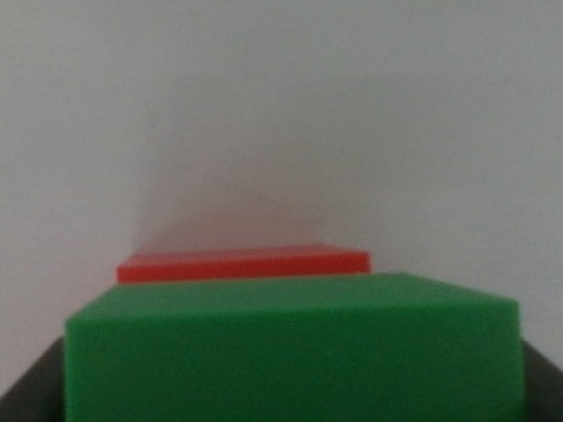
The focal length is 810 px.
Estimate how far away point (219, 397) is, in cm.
10.0
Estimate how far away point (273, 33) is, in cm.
21.0
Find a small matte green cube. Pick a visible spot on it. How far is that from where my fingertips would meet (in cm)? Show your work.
Where the fingertips would meet: pixel (297, 387), depth ≈ 11.9 cm
Small matte green cube: pixel (282, 394), depth ≈ 10.1 cm
Ahead = object depth - fingertip depth = 10.1 - 11.9 = -1.8 cm
Right of the fingertips ≈ -0.2 cm
Down from the fingertips ≈ -0.4 cm
Distance = sqrt(ahead^2 + right^2 + down^2) = sqrt((-1.8)^2 + (-0.2)^2 + (-0.4)^2) = 1.9 cm
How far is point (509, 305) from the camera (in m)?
0.103
